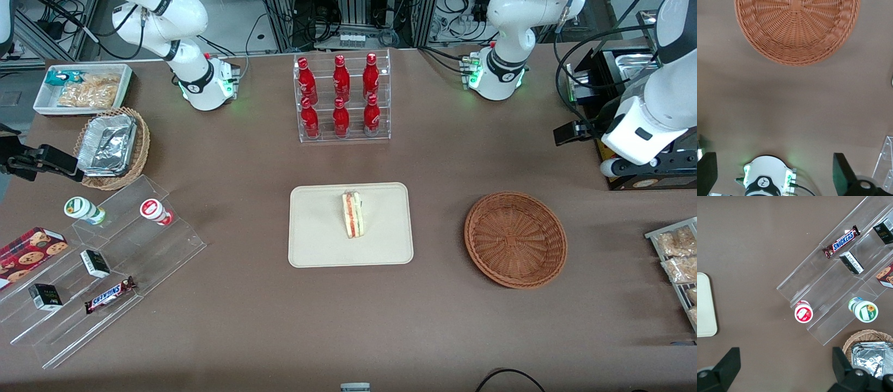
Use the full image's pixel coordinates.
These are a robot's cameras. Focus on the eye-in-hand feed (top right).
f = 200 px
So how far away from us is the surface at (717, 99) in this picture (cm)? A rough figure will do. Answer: About 65 cm
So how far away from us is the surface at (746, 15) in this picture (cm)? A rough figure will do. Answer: About 49 cm
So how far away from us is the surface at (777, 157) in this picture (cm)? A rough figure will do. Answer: About 76 cm
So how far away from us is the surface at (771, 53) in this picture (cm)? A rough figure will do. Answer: About 52 cm
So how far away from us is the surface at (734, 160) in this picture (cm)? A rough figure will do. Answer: About 77 cm
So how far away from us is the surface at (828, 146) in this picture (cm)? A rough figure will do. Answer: About 71 cm
